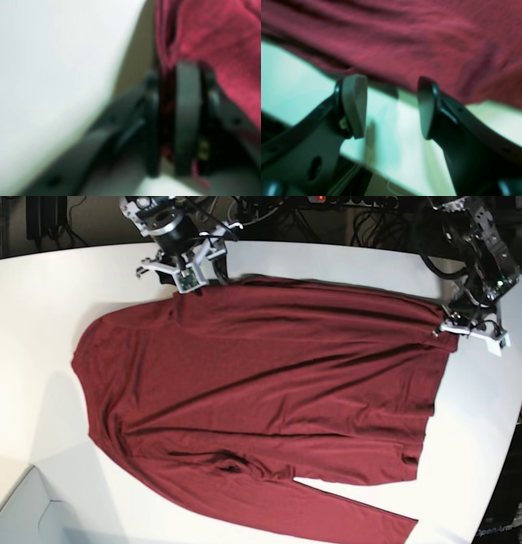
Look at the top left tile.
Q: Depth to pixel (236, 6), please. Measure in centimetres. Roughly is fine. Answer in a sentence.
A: The camera sees pixel (236, 6) at a depth of 12 cm.
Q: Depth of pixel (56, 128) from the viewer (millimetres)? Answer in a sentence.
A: Pixel (56, 128) has a depth from the camera of 134 mm.
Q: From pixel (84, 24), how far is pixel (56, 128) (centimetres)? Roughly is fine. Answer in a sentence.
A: Measured in 3D, the distance from pixel (84, 24) to pixel (56, 128) is 5 cm.
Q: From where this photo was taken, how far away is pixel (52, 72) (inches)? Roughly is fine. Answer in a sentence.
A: Pixel (52, 72) is at a depth of 5 in.
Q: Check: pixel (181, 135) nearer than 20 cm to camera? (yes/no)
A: Yes
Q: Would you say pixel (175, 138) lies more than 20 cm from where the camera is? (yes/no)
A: No
